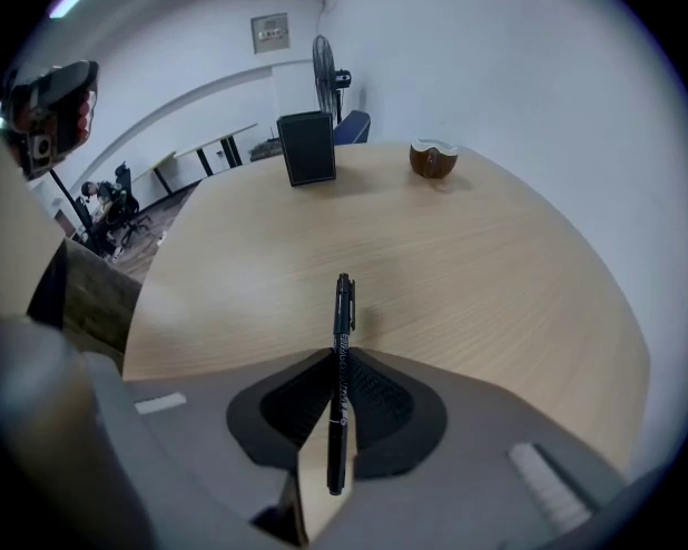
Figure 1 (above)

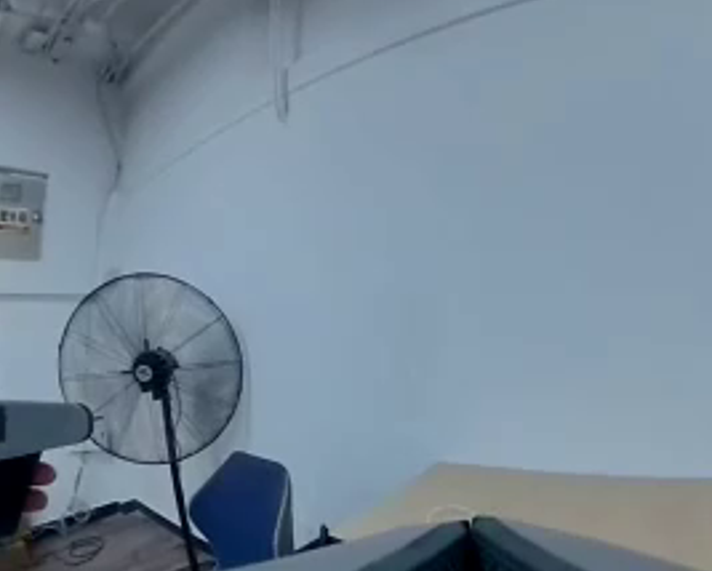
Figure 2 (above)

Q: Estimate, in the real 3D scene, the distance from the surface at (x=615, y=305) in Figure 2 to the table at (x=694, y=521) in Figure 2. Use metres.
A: 0.54 metres
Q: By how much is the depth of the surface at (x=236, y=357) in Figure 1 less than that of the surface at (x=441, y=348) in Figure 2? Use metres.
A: 1.01 metres
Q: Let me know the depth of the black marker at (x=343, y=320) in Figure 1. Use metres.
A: 0.11 metres
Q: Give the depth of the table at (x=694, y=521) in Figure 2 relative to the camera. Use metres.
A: 0.51 metres
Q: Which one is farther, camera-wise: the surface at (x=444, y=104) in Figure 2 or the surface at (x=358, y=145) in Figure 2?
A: The surface at (x=358, y=145) in Figure 2
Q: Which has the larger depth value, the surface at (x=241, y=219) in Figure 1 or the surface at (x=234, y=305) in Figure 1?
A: The surface at (x=241, y=219) in Figure 1
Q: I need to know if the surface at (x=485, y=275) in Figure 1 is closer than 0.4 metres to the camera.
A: Yes
